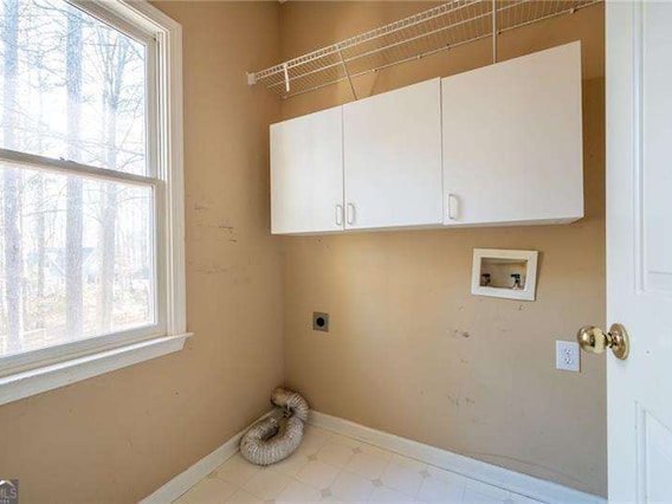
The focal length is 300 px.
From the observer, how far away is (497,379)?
1.46 meters

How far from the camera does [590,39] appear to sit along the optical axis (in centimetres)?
128

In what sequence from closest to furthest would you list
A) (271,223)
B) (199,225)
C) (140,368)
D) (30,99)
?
(30,99) < (140,368) < (199,225) < (271,223)

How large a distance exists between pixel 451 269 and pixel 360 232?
1.71 feet

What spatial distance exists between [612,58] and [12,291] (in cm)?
177

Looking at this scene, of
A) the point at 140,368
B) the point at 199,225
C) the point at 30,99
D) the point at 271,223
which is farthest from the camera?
the point at 271,223

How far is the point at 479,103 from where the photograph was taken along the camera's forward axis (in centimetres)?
118

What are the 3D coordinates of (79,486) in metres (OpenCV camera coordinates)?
(-0.93, 0.85, 1.04)

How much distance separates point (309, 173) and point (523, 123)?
92 cm

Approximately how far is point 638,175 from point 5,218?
167cm

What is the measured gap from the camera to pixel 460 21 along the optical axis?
4.58 ft

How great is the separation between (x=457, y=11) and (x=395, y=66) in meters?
0.35

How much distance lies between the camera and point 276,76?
1.85 meters

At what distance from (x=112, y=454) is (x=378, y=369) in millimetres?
1274

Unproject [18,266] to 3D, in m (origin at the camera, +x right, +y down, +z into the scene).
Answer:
(-1.05, 0.05, 0.94)

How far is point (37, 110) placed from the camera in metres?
0.98

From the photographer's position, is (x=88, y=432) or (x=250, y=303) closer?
(x=88, y=432)

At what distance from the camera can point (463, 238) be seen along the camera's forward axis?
152 cm

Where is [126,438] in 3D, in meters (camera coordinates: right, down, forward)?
(-0.85, 0.75, 1.17)

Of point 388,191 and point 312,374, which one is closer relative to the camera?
point 388,191

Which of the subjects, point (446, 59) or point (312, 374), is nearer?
point (446, 59)

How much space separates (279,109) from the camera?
198 cm

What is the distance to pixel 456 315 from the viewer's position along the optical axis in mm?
1537
